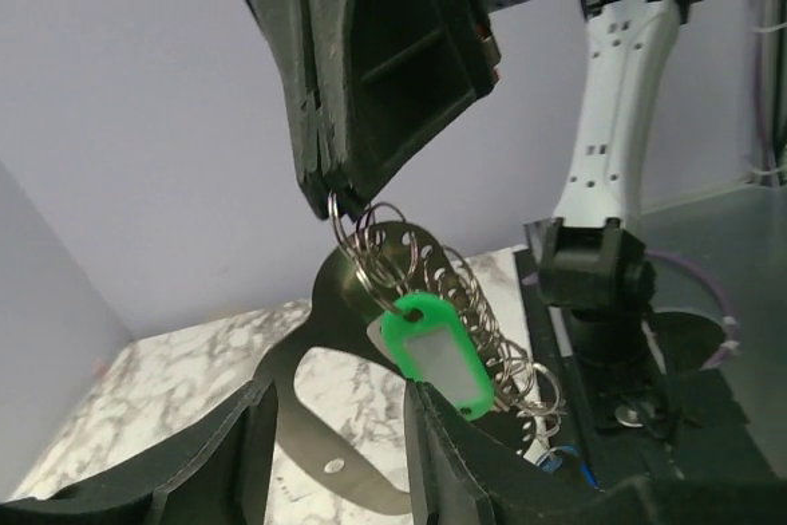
left or right for the bright green plastic-headed key
Tell me briefly.
Answer:
Hmm, right.
Depth estimate for the bright green plastic-headed key, please. Tell me briefly.
Answer:
Depth: 5.7 inches.
